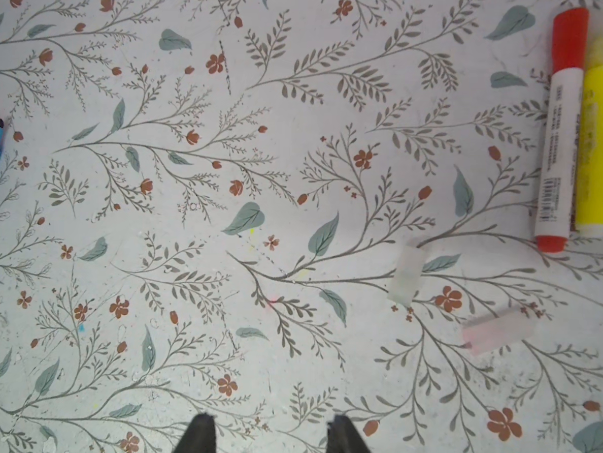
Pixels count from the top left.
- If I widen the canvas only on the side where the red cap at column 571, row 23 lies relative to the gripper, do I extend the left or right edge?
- Right
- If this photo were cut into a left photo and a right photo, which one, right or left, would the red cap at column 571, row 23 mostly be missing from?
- Left
